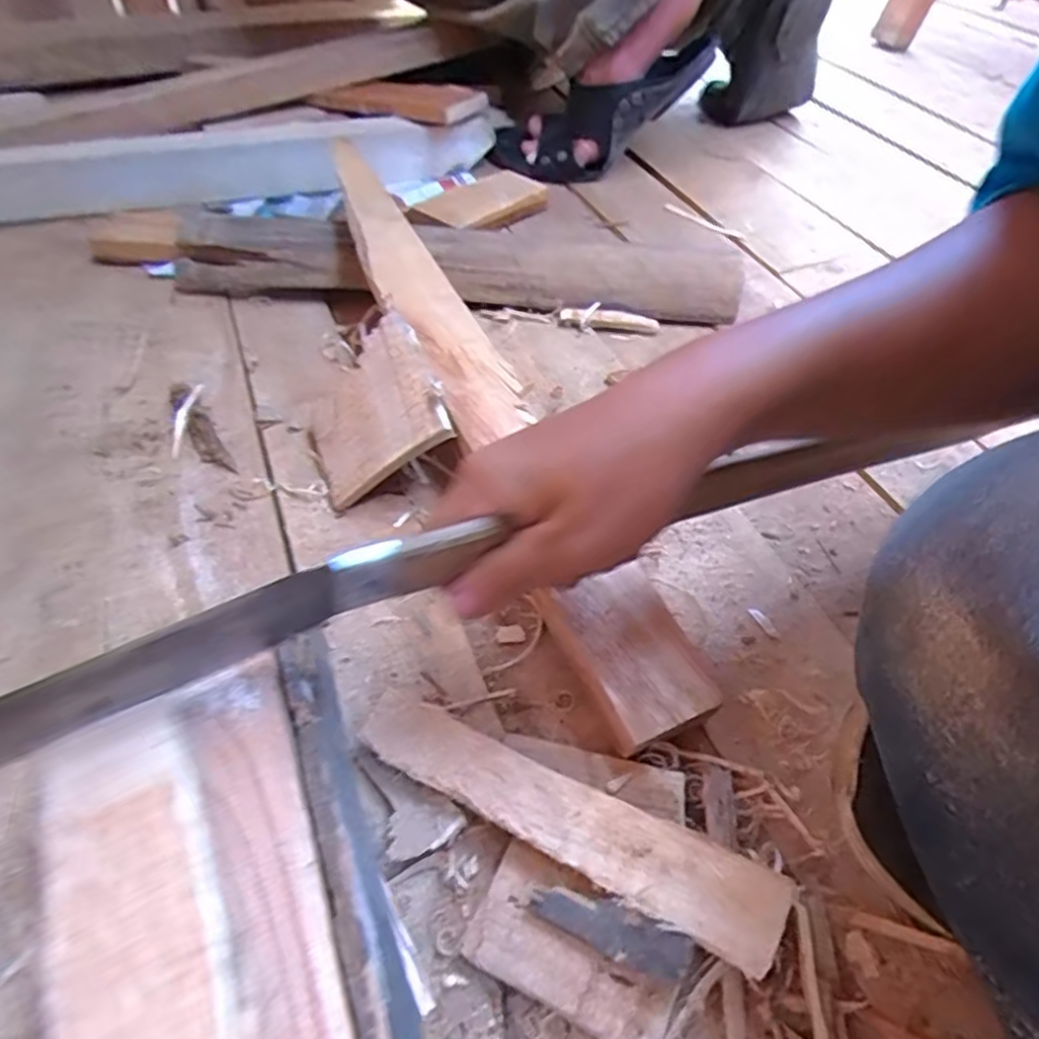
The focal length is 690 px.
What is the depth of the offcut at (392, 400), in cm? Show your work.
Opposite edges: (395, 314), (338, 511)
Real size ≈ 12.0 cm
Size in pixels = √((395 − 338)² + (511 − 314)²) = 205 px
Depth = focal length × real size / size in pixels = 690 × 12.0 / 205 = 40.4 cm
